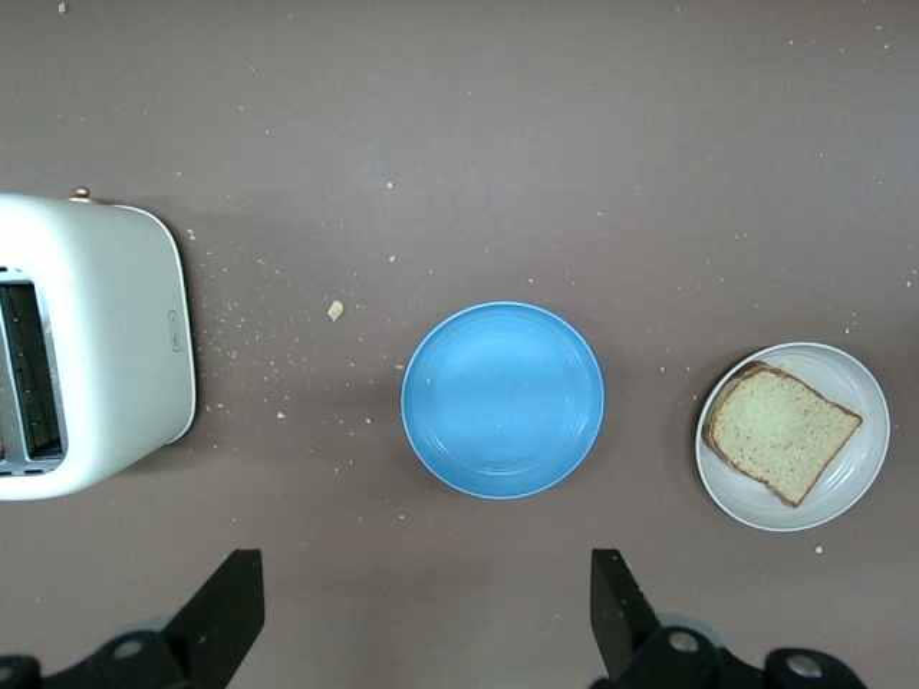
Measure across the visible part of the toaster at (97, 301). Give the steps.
Actual span ~ 21.9 cm
Edge pixels: (97, 201), (97, 480)
Apparent span = 480 - 201 = 279 px
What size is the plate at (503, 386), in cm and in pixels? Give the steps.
Actual span ~ 19.8 cm
Edge pixels: (402, 400), (603, 400)
Apparent span = 603 - 402 = 201 px
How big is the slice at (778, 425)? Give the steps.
Actual span ~ 10.7 cm
Edge pixels: (745, 473), (807, 384)
Apparent span = sqrt((807 - 745)**2 + (473 - 384)**2) = 108 px
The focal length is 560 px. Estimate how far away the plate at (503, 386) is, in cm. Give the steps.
Distance from the camera = focal length * actual span / apparent span = 560 * 19.8 / 201 = 55.2 cm
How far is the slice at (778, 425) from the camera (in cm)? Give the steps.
Distance from the camera = focal length * actual span / apparent span = 560 * 10.7 / 108 = 55.5 cm
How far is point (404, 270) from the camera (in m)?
0.54
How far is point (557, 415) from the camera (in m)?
0.56
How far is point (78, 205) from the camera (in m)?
0.42
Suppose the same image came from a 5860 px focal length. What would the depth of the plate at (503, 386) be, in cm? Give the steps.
Distance from the camera = focal length * actual span / apparent span = 5860 * 19.8 / 201 = 577.3 cm
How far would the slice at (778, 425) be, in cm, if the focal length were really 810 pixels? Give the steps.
Distance from the camera = focal length * actual span / apparent span = 810 * 10.7 / 108 = 80.2 cm
